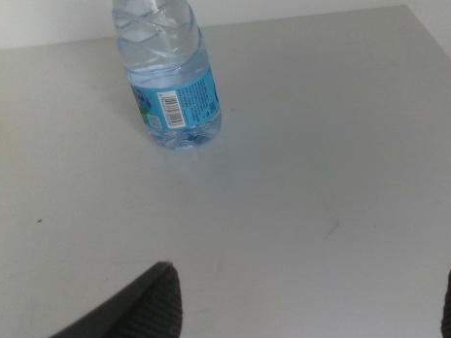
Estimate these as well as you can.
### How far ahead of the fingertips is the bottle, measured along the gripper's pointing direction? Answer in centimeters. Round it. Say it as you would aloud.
twenty-four centimetres

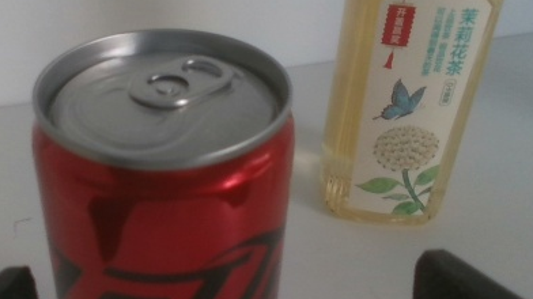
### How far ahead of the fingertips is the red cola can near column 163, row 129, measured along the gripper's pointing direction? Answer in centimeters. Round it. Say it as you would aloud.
five centimetres

